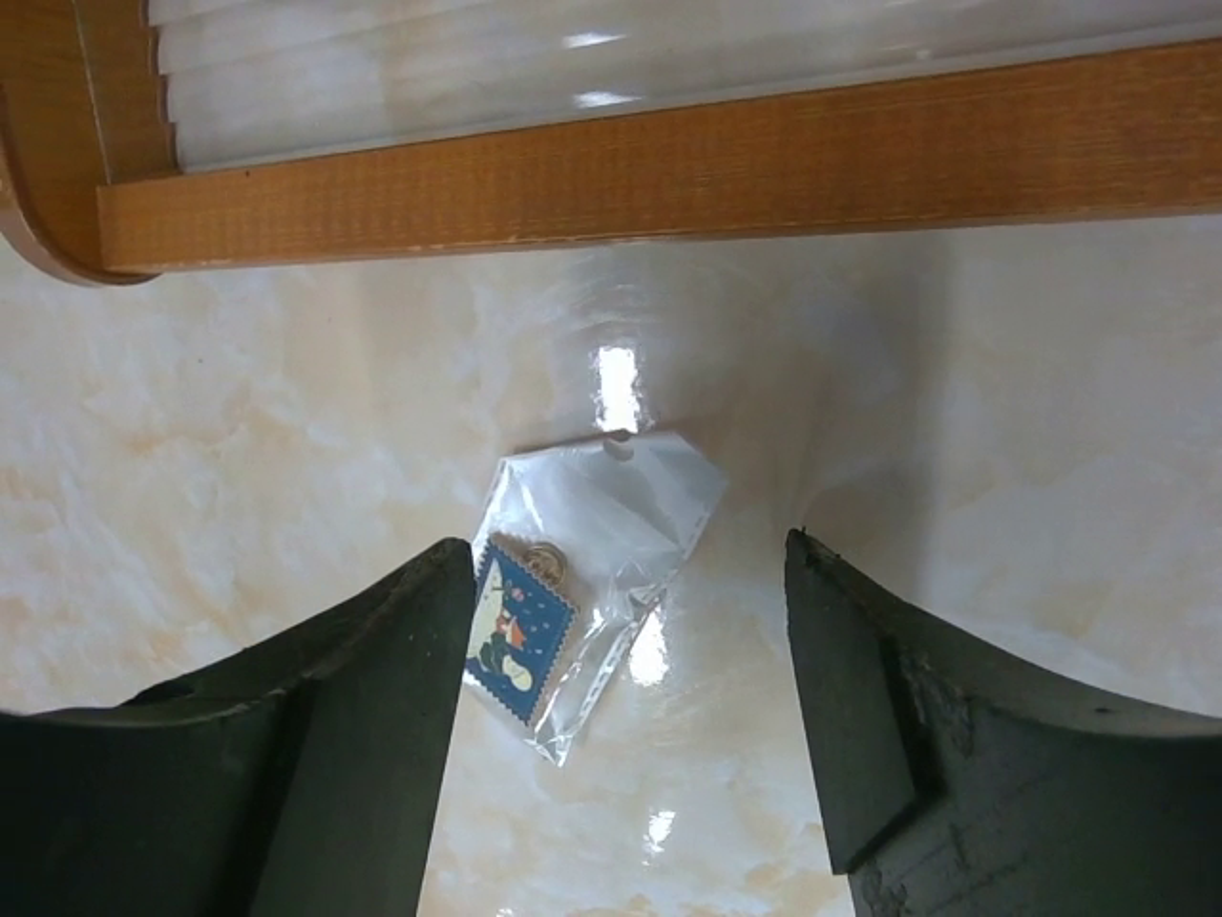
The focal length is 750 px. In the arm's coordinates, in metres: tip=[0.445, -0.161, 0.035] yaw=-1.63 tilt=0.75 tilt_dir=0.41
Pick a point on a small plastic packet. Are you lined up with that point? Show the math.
Small plastic packet: pixel (592, 524)
Going straight down, the gripper lands at: (653, 533)
Gap right in the image: about -0.015 m
Gap up in the image: about 0.001 m
Image right, in the arm's axes = (cos(yaw), sin(yaw)) = (cos(-1.63), sin(-1.63)) = (-0.059, -0.998)
Image up, in the arm's axes = (-sin(yaw), cos(yaw)) = (0.998, -0.059)
Move = gap right * image right + gap up * image up = -0.015 * (-0.059, -0.998) + 0.001 * (0.998, -0.059) = (0.002, 0.015) m
New position = tip + move = (0.445, -0.161) + (0.002, 0.015) = (0.447, -0.146) m
Length of the move = sqrt(0.002^2 + 0.015^2) = 0.015 m
Lined up (within 0.02 m)? 0.015 < 0.02, so yes
